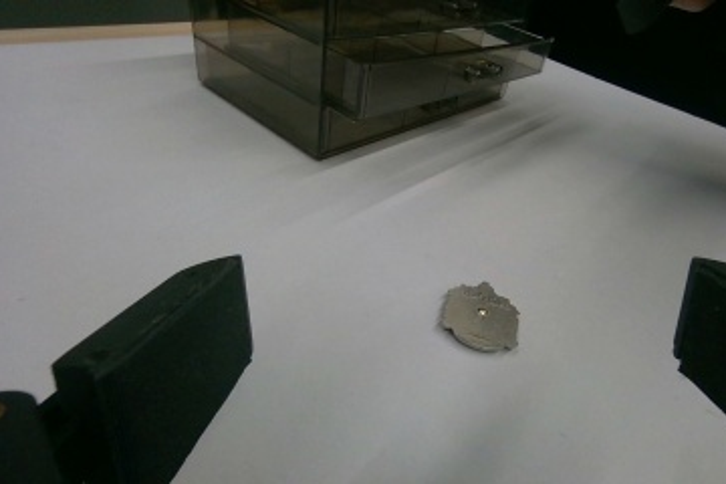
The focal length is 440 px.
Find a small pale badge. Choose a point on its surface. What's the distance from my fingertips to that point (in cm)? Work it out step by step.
Where the fingertips would meet: at (463, 267), depth ≈ 11.2 cm
Small pale badge: at (478, 315), depth ≈ 19.5 cm
Forward = object depth - fingertip depth = 19.5 - 11.2 = 8.3 cm
Right of the fingertips ≈ 1.5 cm
Down from the fingertips ≈ 2.7 cm
Distance = sqrt(forward^2 + right^2 + down^2) = sqrt(8.3^2 + 1.5^2 + 2.7^2) = 8.9 cm
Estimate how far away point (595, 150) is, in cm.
38.0
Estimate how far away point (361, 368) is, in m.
0.166
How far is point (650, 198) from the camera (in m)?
0.328
